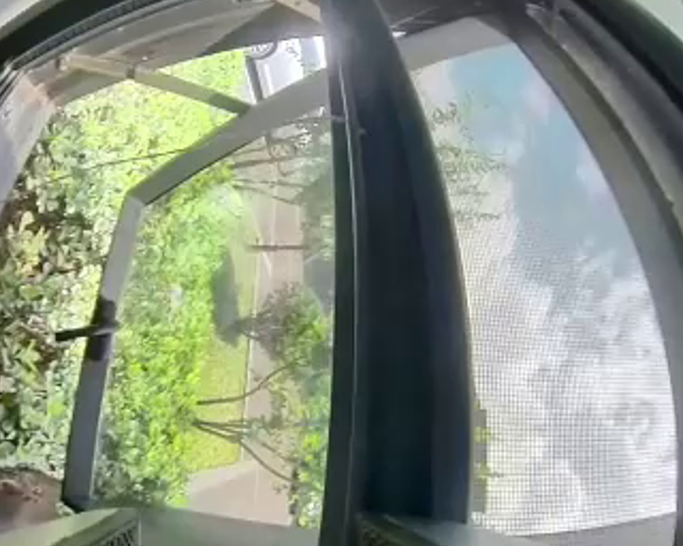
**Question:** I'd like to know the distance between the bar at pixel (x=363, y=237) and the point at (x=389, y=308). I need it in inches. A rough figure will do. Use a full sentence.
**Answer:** In the real scene, the bar at pixel (x=363, y=237) and the point at (x=389, y=308) are separated by 1 in, point to point.

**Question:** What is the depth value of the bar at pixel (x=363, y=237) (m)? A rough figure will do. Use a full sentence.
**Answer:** The z-distance from the camera to the bar at pixel (x=363, y=237) is 0.12 m.

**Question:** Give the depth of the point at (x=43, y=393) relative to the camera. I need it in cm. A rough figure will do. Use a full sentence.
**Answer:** In this image, the depth of the point at (x=43, y=393) is roughly 41 cm.

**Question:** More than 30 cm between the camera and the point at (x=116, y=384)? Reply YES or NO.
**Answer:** YES

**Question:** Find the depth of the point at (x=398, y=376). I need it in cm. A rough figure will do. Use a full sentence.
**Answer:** Along the camera's viewing axis, the point at (x=398, y=376) is 10 cm out.

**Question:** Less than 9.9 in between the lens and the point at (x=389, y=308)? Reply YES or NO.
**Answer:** YES

